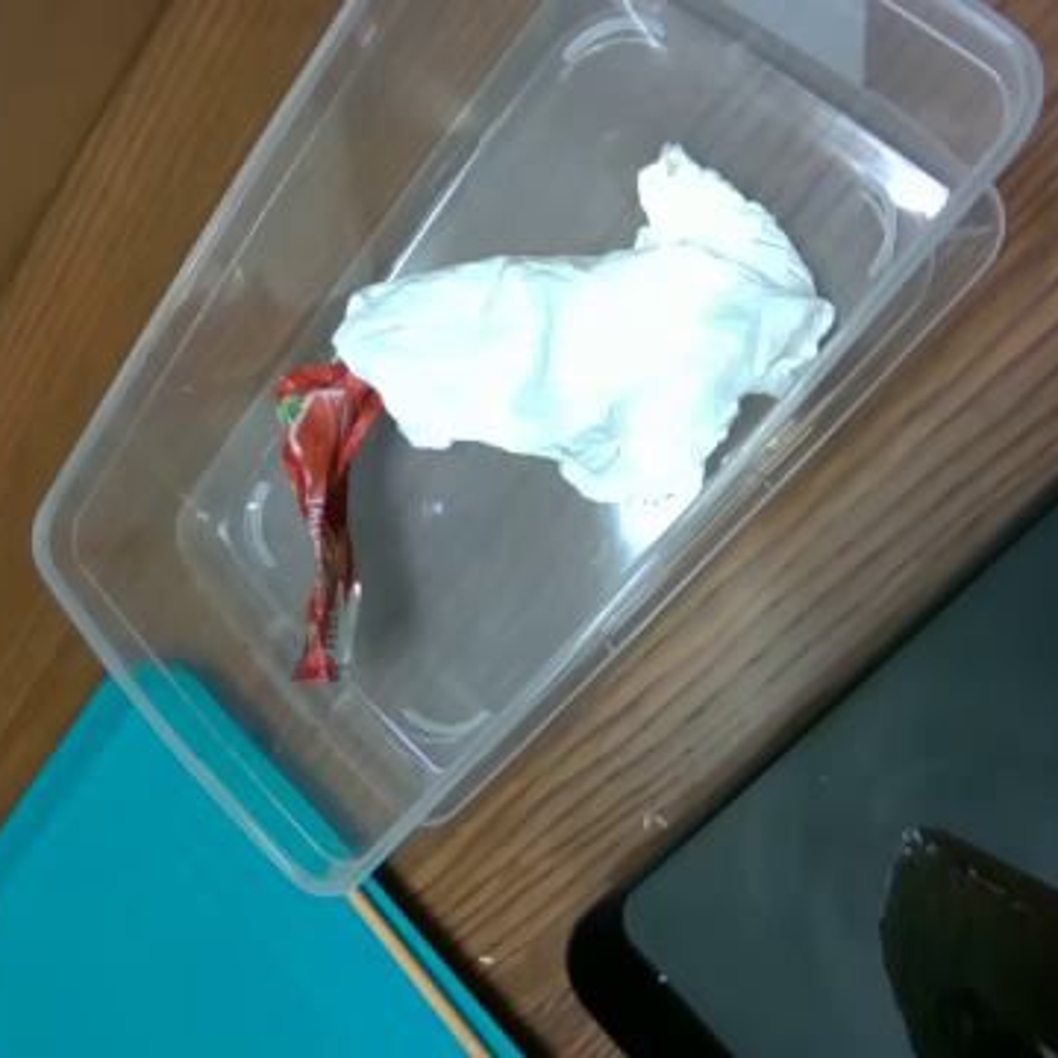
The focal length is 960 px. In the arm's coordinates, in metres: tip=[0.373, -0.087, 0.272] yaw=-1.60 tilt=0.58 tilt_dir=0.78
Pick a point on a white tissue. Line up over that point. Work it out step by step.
White tissue: pixel (580, 362)
Spot straight below the gripper: (757, 590)
Offset right in the image ≈ -0.057 m
Offset up in the image ≈ 0.081 m
Image right, in the arm's axes = (cos(yaw), sin(yaw)) = (cos(-1.60), sin(-1.60)) = (-0.029, -1.000)
Image up, in the arm's axes = (-sin(yaw), cos(yaw)) = (1.000, -0.029)
Move = offset right × image right + offset up × image up = -0.057 × (-0.029, -1.000) + 0.081 × (1.000, -0.029) = (0.083, 0.055) m
Goal = tip + move = (0.373, -0.087) + (0.083, 0.055) = (0.456, -0.032) m
Length of the move = √(0.083² + 0.055²) = 0.100 m
Lined up already (within 0.02 m)? 0.100 ≥ 0.02, so no
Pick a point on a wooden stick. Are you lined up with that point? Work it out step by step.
Wooden stick: pixel (442, 1003)
Spot straight below the gripper: (757, 590)
Offset right in the image ≈ -0.125 m
Offset up in the image ≈ -0.185 m
Image right, in the arm's axes = (cos(yaw), sin(yaw)) = (cos(-1.60), sin(-1.60)) = (-0.029, -1.000)
Image up, in the arm's axes = (-sin(yaw), cos(yaw)) = (1.000, -0.029)
Move = offset right × image right + offset up × image up = -0.125 × (-0.029, -1.000) + (-0.185) × (1.000, -0.029) = (-0.181, 0.130) m
Goal = tip + move = (0.373, -0.087) + (-0.181, 0.130) = (0.192, 0.043) m
Length of the move = √((-0.181)² + 0.130²) = 0.223 m
Lined up (within 0.02 m)? 0.223 ≥ 0.02, so no
